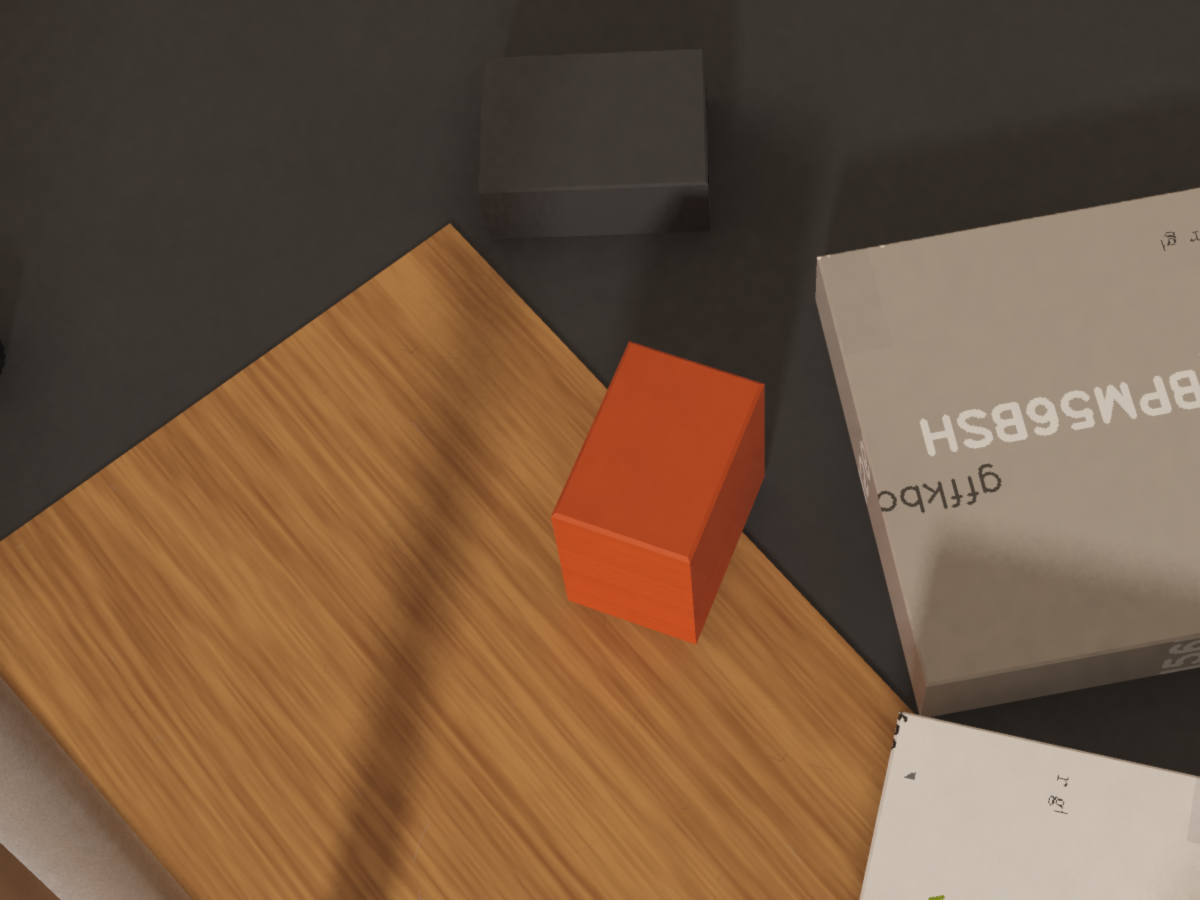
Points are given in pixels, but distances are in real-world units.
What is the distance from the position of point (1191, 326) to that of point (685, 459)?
16.0cm

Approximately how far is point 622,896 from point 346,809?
0.081 m

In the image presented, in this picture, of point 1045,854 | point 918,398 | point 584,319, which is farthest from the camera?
point 584,319

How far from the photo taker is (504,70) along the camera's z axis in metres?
0.696

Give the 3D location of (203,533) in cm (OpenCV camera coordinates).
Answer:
(-11.8, 2.5, 65.9)

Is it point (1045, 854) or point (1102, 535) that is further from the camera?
point (1102, 535)

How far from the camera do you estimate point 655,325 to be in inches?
26.87

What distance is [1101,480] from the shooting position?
619 mm

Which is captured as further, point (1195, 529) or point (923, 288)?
point (923, 288)

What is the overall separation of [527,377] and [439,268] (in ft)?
0.161

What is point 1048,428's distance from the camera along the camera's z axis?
0.628 meters

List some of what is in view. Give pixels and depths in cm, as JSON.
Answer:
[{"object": "block", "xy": [661, 491], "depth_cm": 58.9}]

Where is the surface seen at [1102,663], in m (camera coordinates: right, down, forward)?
(0.137, 0.058, 0.603)

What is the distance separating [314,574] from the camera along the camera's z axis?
25.61 inches

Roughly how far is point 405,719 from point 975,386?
0.619 feet

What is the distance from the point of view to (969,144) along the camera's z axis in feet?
2.312

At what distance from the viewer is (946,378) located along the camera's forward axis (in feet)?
2.091

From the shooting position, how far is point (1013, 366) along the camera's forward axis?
2.092 feet
